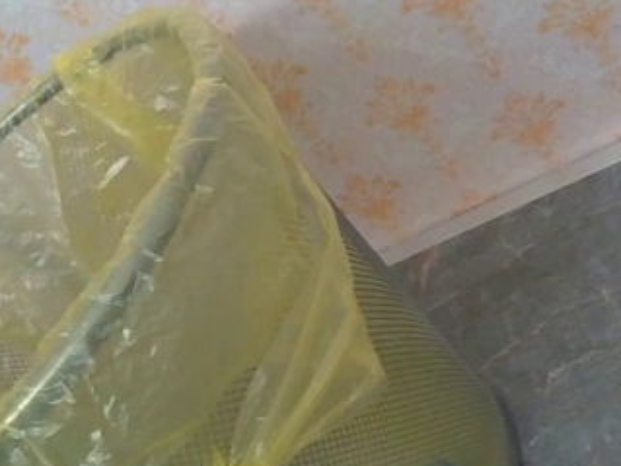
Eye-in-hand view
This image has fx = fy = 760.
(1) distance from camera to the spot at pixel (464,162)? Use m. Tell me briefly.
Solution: The depth of the spot at pixel (464,162) is 0.586m.
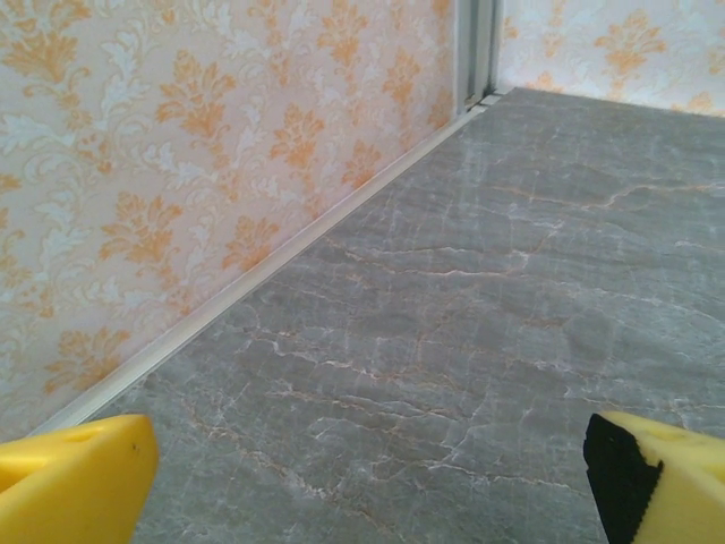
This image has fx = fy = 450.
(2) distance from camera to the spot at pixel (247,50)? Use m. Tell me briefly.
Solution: The depth of the spot at pixel (247,50) is 0.297m.
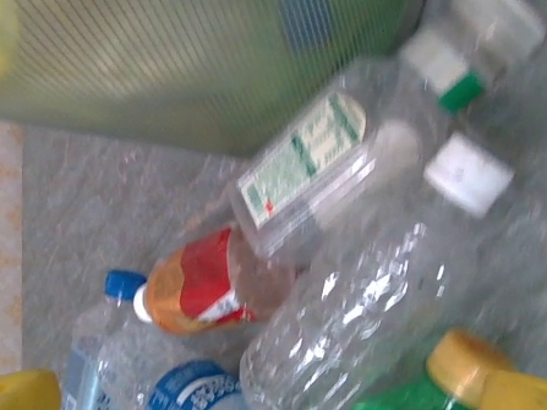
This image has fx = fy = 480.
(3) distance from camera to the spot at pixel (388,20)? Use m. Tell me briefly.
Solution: The depth of the spot at pixel (388,20) is 0.245m.
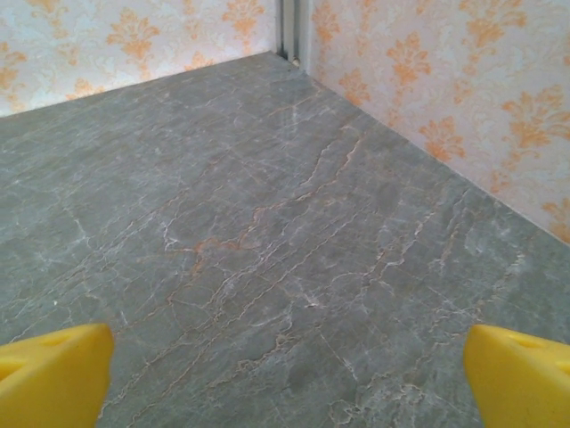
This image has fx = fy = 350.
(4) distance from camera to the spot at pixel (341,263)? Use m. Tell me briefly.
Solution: The depth of the spot at pixel (341,263) is 0.220m.
